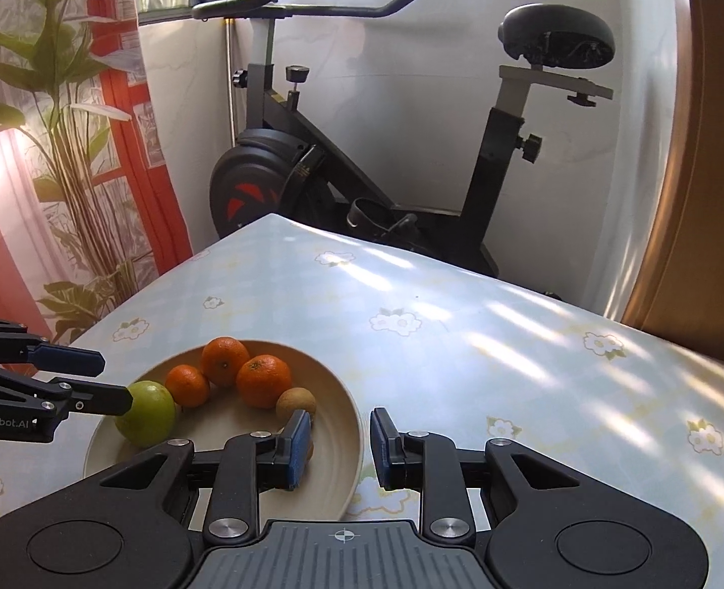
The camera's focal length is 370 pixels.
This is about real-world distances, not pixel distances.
Euclidean distance the spot at (387, 539) to the spot at (106, 126)	81 cm
the spot at (399, 473) z distance from camera	9 cm
farther target (the spot at (126, 228), the spot at (387, 539))	the spot at (126, 228)
